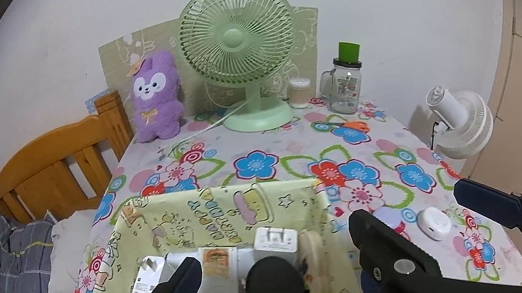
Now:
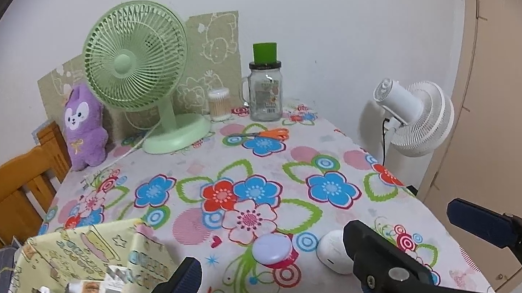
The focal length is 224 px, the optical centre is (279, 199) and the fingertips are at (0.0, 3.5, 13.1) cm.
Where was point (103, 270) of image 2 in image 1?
[240, 234]
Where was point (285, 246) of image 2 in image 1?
[395, 217]
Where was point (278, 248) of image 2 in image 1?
[391, 218]
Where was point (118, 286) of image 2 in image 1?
[277, 247]
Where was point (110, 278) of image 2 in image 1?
[264, 240]
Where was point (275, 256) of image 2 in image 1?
[390, 224]
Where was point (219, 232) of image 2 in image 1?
[339, 204]
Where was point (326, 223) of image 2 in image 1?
[419, 203]
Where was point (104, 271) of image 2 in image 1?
[243, 235]
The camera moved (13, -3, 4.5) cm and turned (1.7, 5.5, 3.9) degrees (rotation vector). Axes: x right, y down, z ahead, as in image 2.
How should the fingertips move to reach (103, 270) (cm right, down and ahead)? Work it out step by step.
Match in image 1: (240, 234)
Lens distortion: too large to triangulate
Depth ≈ 17.6 cm
Right of the camera ≈ -18.9 cm
Down from the camera ≈ 7.6 cm
From the fingertips = (right, down, depth) − fingertips = (-18.9, 7.6, 17.6) − (0.0, 3.5, 13.1) = (-18.9, 4.1, 4.5) cm
Between the fingers? no
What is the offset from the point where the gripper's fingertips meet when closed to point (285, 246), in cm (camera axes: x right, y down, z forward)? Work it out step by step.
Match in image 1: (395, 217)
Lens distortion: too large to triangulate
Depth ≈ 24.4 cm
Right of the camera = (x − centre x) × depth / focal length = (285 − 279) × 24.4 / 224 = 0.7 cm
Down from the camera = (y − centre y) × depth / focal length = (246 − 199) × 24.4 / 224 = 5.1 cm
From the fingertips = (right, down, depth) − fingertips = (0.7, 5.1, 24.4) − (0.0, 3.5, 13.1) = (0.7, 1.6, 11.3) cm
Between the fingers? no
